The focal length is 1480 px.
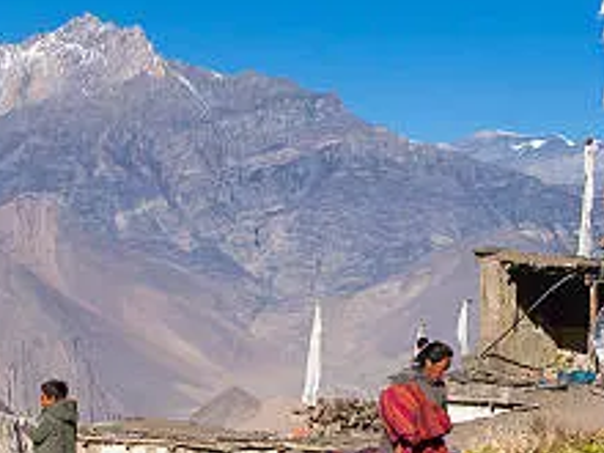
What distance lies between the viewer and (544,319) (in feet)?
91.9

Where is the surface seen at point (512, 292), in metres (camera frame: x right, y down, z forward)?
(3.88, 1.22, 27.13)

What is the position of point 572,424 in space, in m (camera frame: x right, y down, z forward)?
(3.18, 2.32, 17.18)

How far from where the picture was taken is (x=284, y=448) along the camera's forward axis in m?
21.7

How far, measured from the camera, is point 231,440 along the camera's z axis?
2260cm

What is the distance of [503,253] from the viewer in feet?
87.3

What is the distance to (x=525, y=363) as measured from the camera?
27.3m

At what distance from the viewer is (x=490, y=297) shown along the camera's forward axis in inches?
1061

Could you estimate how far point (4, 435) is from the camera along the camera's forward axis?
3102 inches

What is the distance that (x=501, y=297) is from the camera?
26.9 meters

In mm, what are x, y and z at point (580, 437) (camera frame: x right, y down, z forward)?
(2987, 2264, 15640)

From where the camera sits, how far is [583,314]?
28.0 meters
